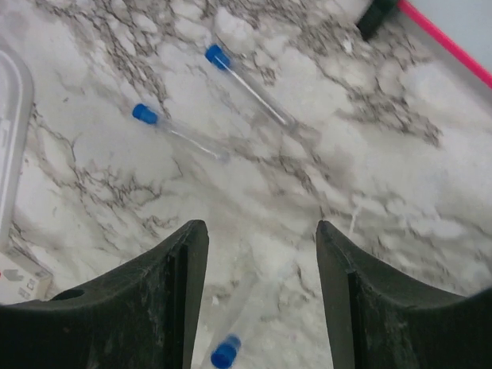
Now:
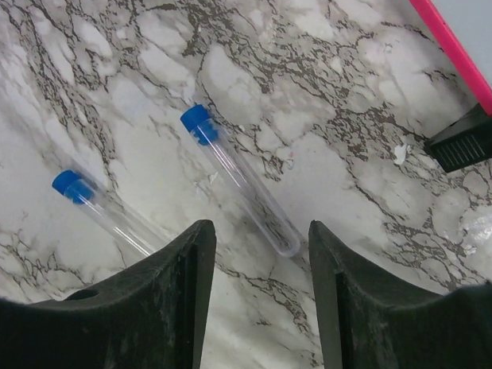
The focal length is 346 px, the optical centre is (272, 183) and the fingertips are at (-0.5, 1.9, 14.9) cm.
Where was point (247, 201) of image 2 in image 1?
[256, 104]
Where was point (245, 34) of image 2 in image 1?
out of view
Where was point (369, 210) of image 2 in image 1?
[336, 89]
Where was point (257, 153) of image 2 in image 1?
[256, 69]
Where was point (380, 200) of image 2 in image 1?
[342, 80]
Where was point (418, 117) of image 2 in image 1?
[353, 19]
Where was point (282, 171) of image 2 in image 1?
[275, 77]
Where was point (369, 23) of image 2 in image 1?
out of view
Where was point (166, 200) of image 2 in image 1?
[202, 117]
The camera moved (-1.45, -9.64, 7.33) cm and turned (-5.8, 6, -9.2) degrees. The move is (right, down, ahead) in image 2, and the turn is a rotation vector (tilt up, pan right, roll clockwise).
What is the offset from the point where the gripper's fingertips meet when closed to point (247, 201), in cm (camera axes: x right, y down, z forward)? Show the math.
Match in image 1: (256, 104)
Lens distortion: small
With the camera's turn undone = (256, 104) rotated by (5.8, -6, 9.2) degrees = (235, 61)
Parallax in y = 61 - 201 = -140 px
Pixels from centre = 61 - 183 = -122 px
Depth = (focal length * move down - pixels from centre * move ahead) / parallax = (346 * (-9.64) - (-122) * 7.33) / (-140) = (-3335.44 - (-894.26)) / (-140) = -2441.18 / (-140) = 17.4 cm
Right of the camera = (x - centre x) * depth / focal length = (247 - 272) * 17.4 / 346 = -1.3 cm
Down from the camera = (y - centre y) * depth / focal length = (201 - 183) * 17.4 / 346 = 0.9 cm
Offset = (right, down, depth) - fingertips = (-1.3, 0.9, 17.4) - (-0.5, 1.9, 14.9) = (-0.8, -1.0, 2.5) cm
Is that point where the fingertips would close? no
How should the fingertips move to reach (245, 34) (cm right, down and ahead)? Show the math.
Match in image 1: out of view, so can't triangulate
Depth ≈ 15.7 cm
Right of the camera = (x - centre x) * depth / focal length = (245 - 272) * 15.7 / 346 = -1.2 cm
Down from the camera = (y - centre y) * depth / focal length = (34 - 183) * 15.7 / 346 = -6.8 cm
Offset = (right, down, depth) - fingertips = (-1.2, -6.8, 15.7) - (-0.5, 1.9, 14.9) = (-0.7, -8.7, 0.8) cm
Is that point where the fingertips would close? no
